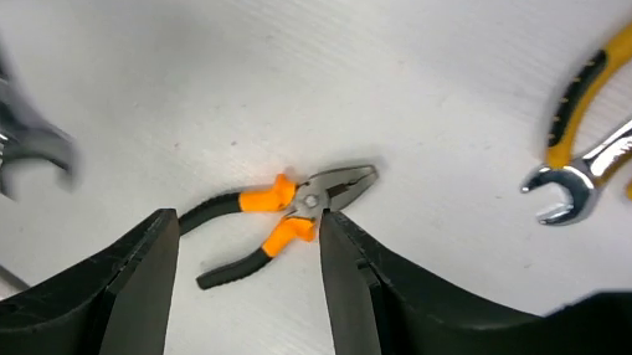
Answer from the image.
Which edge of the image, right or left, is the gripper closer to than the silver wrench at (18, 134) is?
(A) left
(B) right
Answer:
B
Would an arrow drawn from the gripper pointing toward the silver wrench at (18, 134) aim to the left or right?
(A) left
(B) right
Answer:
A
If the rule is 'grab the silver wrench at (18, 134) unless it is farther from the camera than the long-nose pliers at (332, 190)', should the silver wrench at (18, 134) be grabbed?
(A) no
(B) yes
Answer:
B
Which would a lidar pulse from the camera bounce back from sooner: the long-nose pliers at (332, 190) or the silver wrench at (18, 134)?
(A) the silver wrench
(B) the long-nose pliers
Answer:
A
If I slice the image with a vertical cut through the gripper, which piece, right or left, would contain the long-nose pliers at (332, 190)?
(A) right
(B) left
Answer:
A
